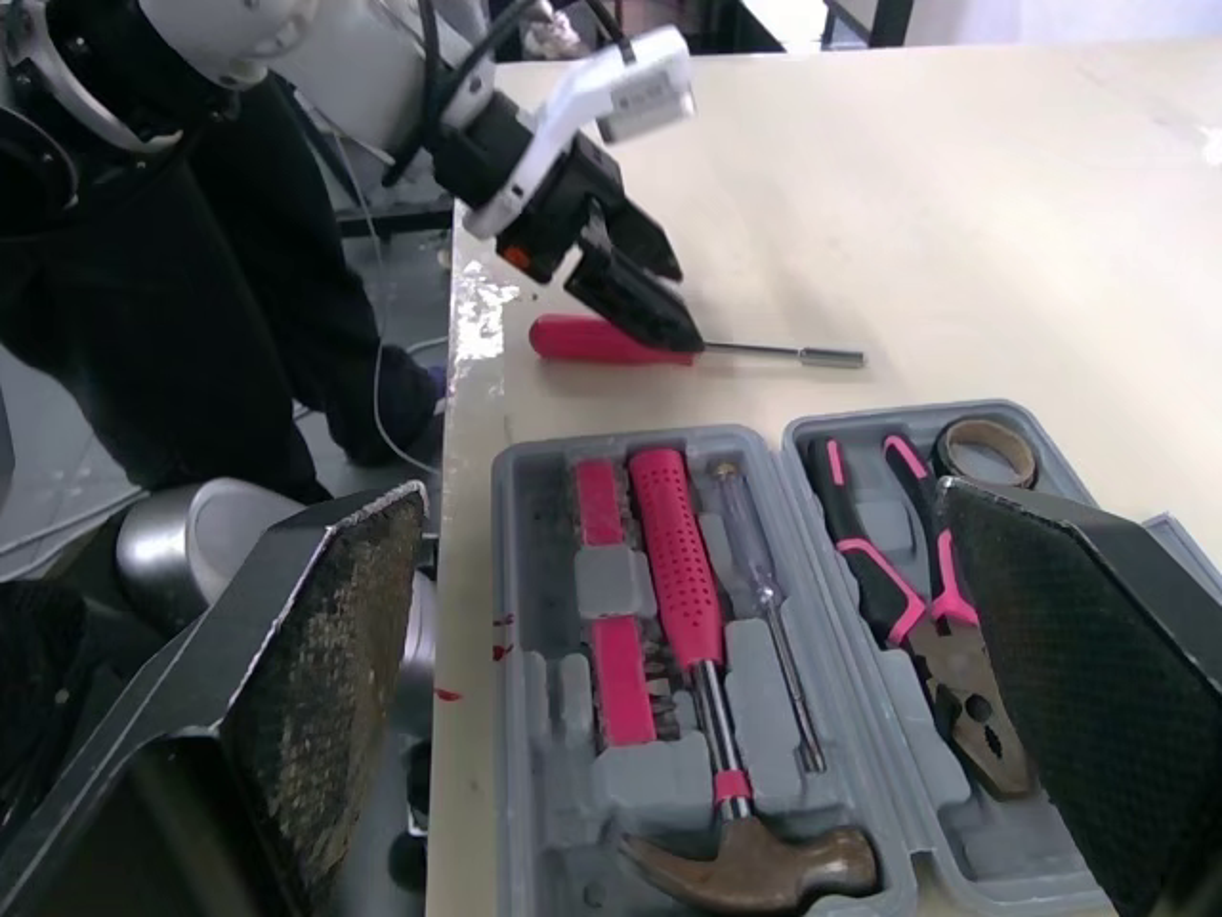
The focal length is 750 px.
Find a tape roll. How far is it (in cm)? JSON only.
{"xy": [974, 434], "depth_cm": 33.1}
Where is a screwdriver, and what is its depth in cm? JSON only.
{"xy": [583, 339], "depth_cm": 37.7}
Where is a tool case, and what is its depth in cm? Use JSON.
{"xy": [575, 793], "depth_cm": 23.1}
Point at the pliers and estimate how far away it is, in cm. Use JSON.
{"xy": [940, 631], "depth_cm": 26.4}
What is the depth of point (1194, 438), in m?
0.350
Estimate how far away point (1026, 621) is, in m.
0.082
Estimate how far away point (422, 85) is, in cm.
29.5
